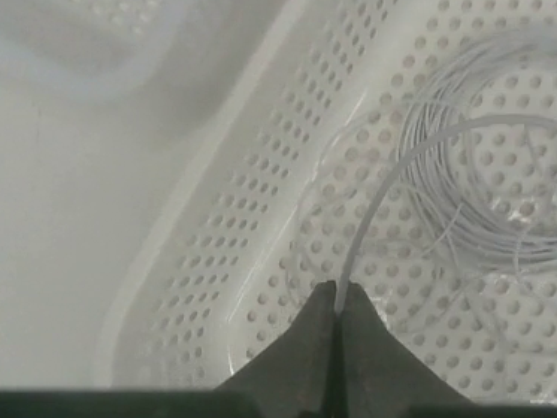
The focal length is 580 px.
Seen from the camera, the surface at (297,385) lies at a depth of 3.2 in.
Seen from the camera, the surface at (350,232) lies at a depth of 12.6 in.
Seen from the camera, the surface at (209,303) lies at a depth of 12.7 in.
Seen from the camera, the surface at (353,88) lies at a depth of 12.7 in.
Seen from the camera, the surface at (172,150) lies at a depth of 14.1 in.
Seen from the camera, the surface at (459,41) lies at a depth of 12.1 in.
